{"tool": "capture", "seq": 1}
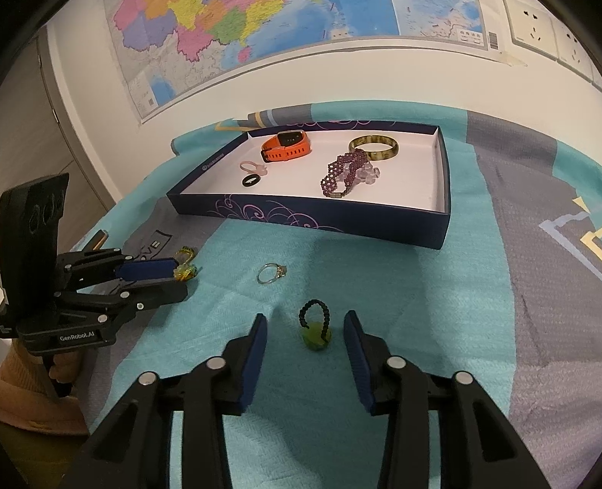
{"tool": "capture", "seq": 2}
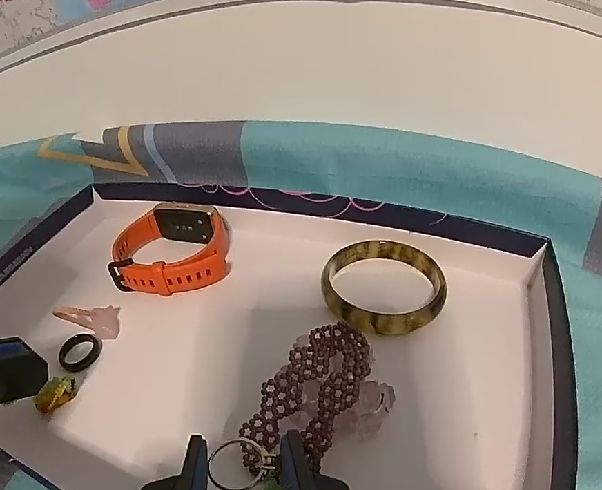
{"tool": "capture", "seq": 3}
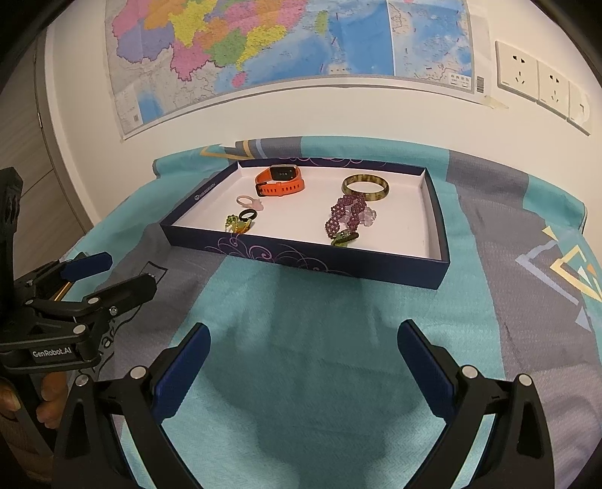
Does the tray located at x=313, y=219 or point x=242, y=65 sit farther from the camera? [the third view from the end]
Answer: point x=242, y=65
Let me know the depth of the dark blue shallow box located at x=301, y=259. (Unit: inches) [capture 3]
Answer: about 7.5 inches
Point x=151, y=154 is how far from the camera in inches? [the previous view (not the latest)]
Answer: about 13.3 inches
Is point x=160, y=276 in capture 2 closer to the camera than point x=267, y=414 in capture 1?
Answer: nope
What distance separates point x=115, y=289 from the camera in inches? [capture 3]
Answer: about 3.9 inches
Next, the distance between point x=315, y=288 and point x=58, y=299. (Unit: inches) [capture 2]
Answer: about 5.9 inches
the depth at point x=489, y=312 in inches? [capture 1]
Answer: about 3.9 inches
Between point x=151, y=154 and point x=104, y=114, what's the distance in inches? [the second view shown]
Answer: about 3.1 inches
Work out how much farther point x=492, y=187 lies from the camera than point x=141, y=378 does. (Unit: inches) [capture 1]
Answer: about 4.5 inches
